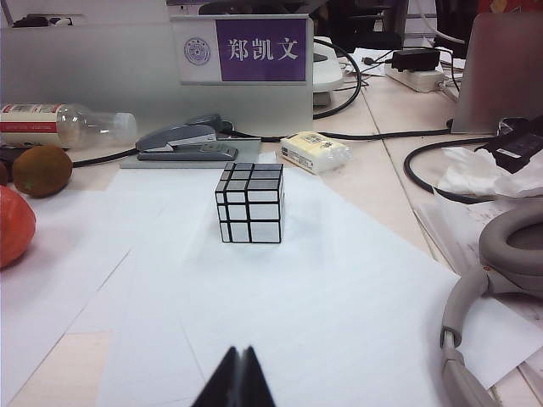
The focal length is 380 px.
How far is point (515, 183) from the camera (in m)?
0.398
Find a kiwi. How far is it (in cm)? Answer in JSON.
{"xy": [42, 170], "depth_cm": 44.1}
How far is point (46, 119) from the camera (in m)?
0.540
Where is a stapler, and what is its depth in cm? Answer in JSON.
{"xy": [178, 142], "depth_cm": 51.5}
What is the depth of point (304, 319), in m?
0.285
